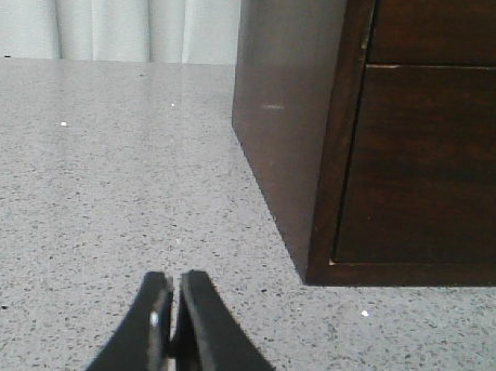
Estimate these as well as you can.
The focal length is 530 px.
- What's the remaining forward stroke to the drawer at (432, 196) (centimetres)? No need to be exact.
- Roughly 14 cm.
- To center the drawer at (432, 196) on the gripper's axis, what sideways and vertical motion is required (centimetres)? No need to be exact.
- You'd move 12 cm to the right and 4 cm down.
